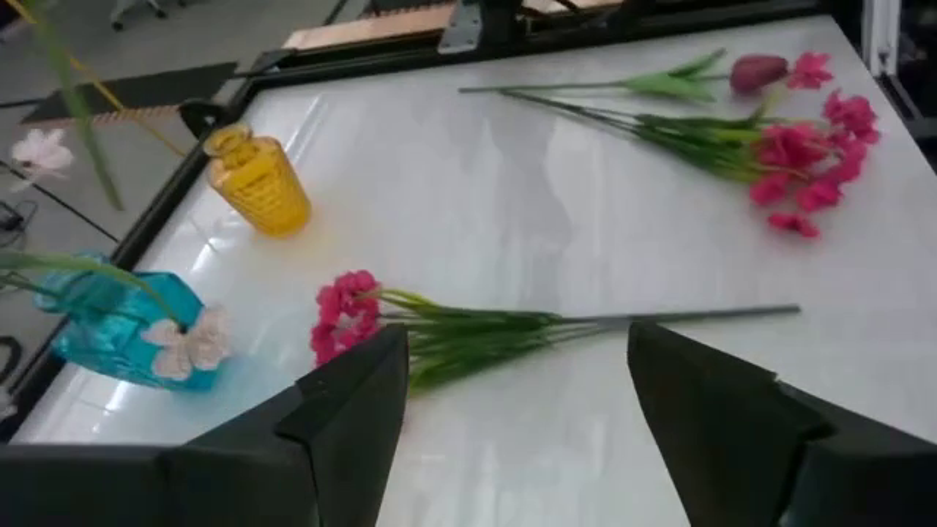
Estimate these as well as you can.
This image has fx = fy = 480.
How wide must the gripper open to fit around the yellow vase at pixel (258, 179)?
7.2 centimeters
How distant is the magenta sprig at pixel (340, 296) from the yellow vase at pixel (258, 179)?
15.0 centimeters
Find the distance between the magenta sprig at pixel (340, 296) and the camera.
38.1 centimeters
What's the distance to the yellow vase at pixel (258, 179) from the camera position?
43.7 centimeters
